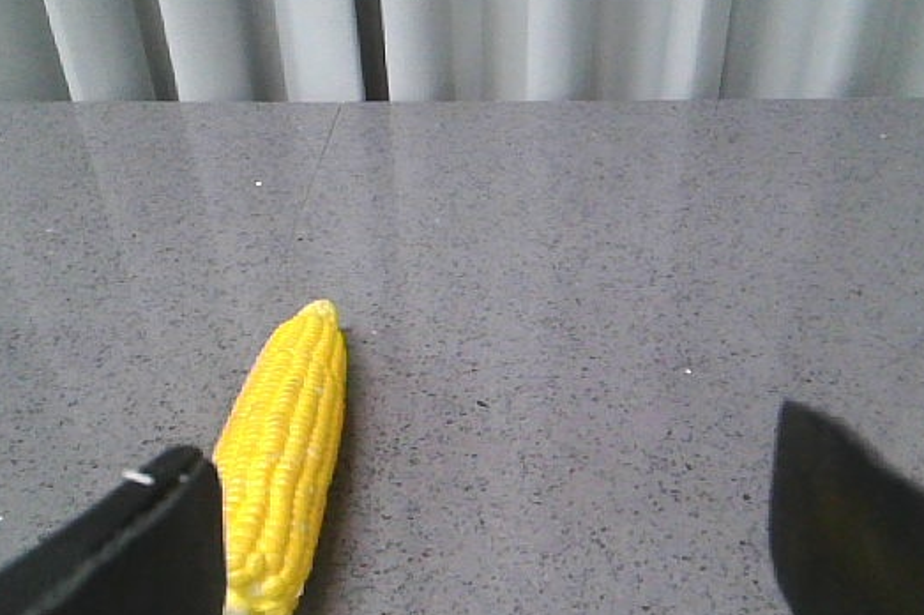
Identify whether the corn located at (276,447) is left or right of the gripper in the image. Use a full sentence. To reach the corn located at (276,447), the hand has to go left.
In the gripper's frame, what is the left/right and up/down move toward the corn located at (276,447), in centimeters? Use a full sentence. Aligning the claw with the corn located at (276,447) in gripper coordinates takes 8.5cm to the left and 11.2cm down.
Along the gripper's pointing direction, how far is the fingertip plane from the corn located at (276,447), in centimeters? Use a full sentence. To be level with the corn located at (276,447), the gripper must still advance 19.0cm.
